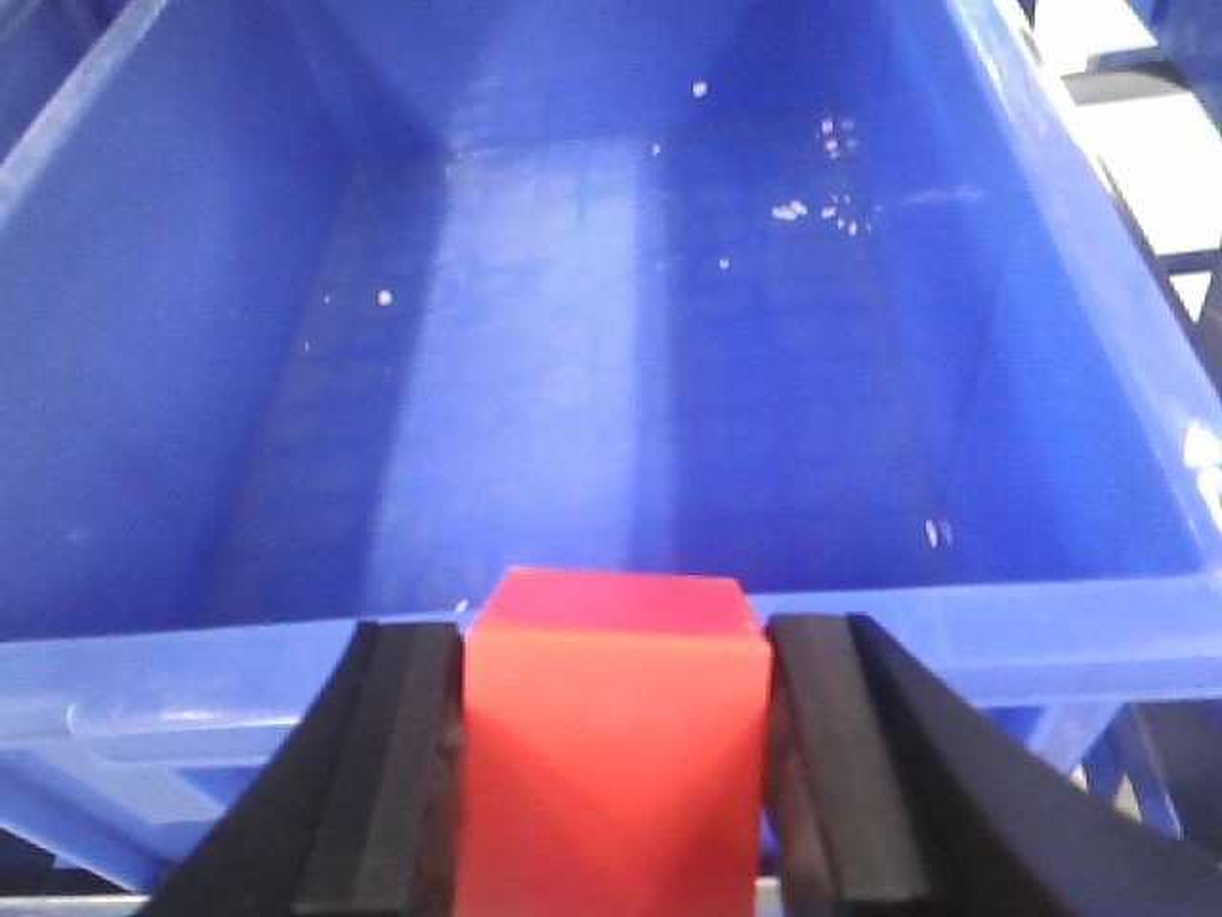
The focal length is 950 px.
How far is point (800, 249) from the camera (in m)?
0.504
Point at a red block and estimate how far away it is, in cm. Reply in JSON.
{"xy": [617, 702], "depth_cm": 9.9}
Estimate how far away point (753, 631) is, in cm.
10.2
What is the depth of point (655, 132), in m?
0.595
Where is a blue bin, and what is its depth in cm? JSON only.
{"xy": [401, 300], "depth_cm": 52.2}
